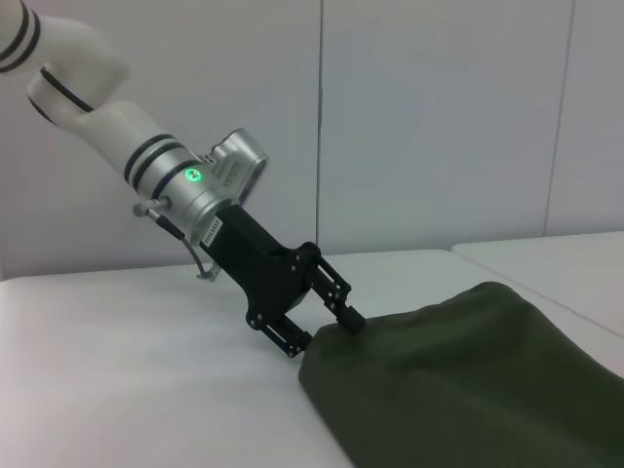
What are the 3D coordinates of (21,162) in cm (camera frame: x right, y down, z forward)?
(-34.6, -8.5, 69.9)

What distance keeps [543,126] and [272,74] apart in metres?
0.424

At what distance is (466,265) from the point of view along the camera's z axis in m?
0.786

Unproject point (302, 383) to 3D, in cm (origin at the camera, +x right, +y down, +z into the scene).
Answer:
(-1.1, 11.7, 46.5)

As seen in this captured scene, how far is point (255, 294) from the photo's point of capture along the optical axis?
47.7cm

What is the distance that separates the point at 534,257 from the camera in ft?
2.714

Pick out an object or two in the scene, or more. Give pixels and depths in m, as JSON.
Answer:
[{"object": "pale panelled wall", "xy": [440, 117], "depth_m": 0.844}, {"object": "shirt", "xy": [469, 381], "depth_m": 0.465}]

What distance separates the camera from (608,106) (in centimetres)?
92.0

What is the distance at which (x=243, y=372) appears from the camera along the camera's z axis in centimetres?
48.5

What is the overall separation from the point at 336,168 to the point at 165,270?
269mm

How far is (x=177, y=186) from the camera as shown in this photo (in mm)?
486

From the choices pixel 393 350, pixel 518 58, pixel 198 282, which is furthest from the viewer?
pixel 518 58

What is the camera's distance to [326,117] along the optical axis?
0.795 meters

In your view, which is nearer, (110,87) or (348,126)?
(110,87)

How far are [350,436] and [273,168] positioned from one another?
46.2cm

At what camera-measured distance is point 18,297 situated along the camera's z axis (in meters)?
0.639

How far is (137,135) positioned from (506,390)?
0.361 metres
